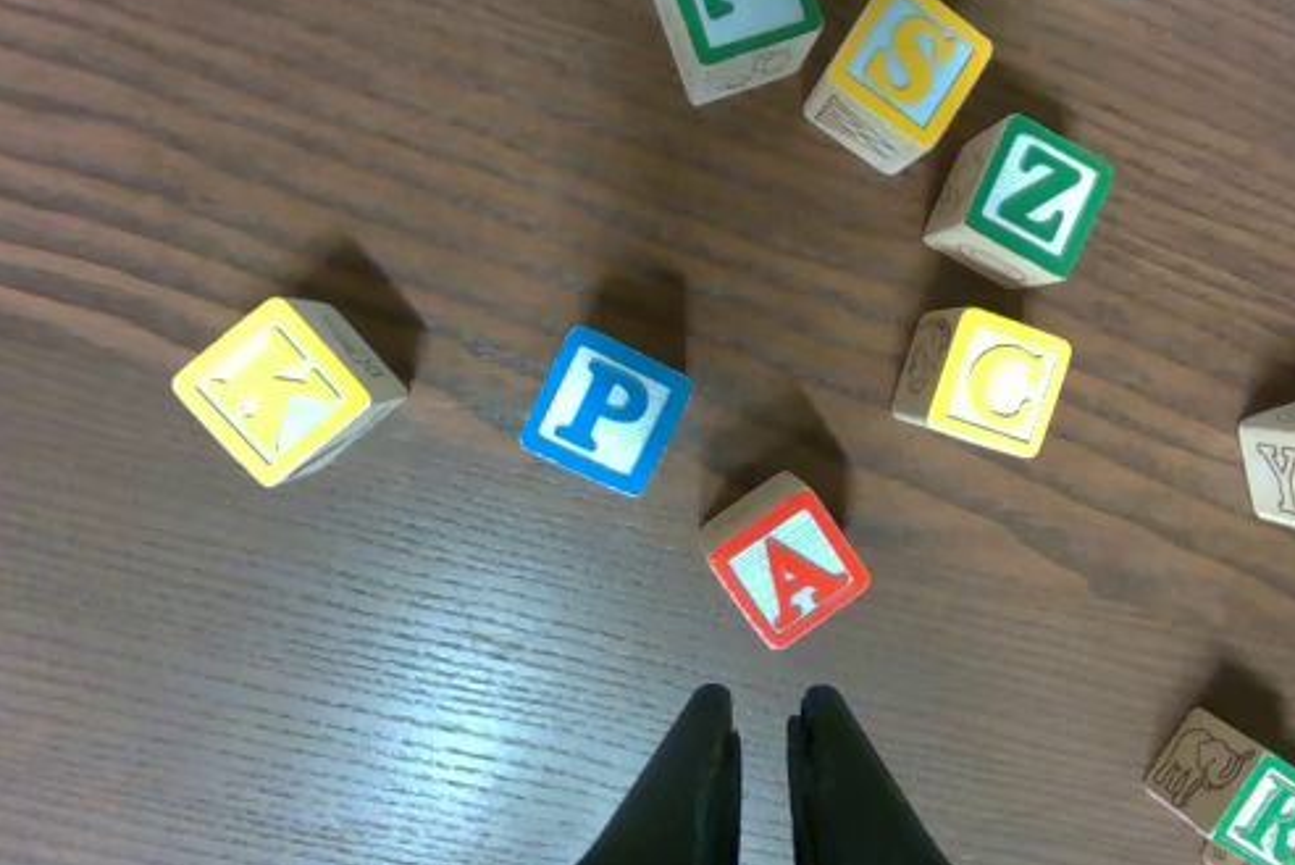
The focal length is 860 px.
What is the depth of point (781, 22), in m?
0.189
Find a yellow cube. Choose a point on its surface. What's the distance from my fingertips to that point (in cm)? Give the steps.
Where the fingertips would meet: at (749, 734), depth: about 9.5 cm
Yellow cube: at (981, 379), depth: about 20.3 cm
Ahead = object depth - fingertip depth = 20.3 - 9.5 = 10.8 cm
Right of the fingertips: about 5.4 cm
Down from the fingertips: about -4.6 cm
Distance = sqrt(ahead^2 + right^2 + down^2) = sqrt(10.8^2 + 5.4^2 + (-4.6)^2) = 12.9 cm
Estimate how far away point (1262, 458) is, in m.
0.240
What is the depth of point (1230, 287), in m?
0.243
